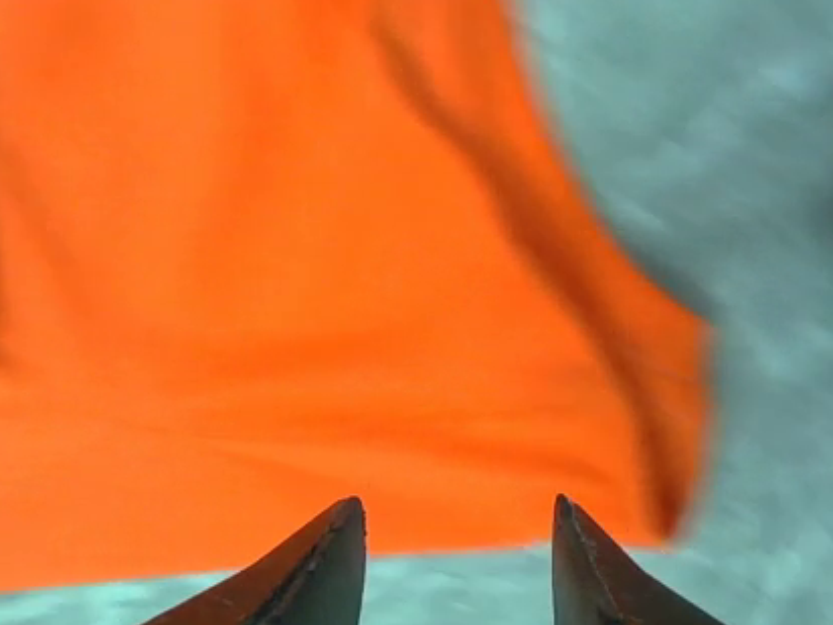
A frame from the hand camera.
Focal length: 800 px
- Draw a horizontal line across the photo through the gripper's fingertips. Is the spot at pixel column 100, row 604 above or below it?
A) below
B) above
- A)
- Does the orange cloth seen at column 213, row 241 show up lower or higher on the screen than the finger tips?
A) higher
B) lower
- A)
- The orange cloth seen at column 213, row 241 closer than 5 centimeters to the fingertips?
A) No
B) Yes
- A)
